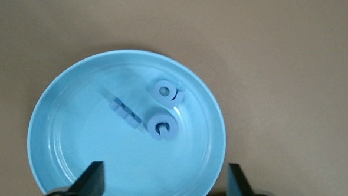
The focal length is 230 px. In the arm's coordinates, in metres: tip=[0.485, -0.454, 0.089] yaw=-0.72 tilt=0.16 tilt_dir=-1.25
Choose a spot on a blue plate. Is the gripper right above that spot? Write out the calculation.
Blue plate: at (79, 122)
Going straight down, the gripper lands at: (160, 134)
Error right in the image ~ -0.084 m
Error up in the image ~ 0.015 m
Image right, in the arm's axes = (cos(yaw), sin(yaw)) = (cos(-0.72), sin(-0.72)) = (0.752, -0.659)
Image up, in the arm's axes = (-sin(yaw), cos(yaw)) = (0.659, 0.752)
Move = error right * image right + error up * image up = -0.084 * (0.752, -0.659) + 0.015 * (0.659, 0.752) = (-0.053, 0.067) m
Goal = tip + move = (0.485, -0.454) + (-0.053, 0.067) = (0.432, -0.387) m
Distance to move = sqrt((-0.053)**2 + 0.067**2) = 0.085 m
Lined up (within 0.02 m)? 0.085 >= 0.02, so no
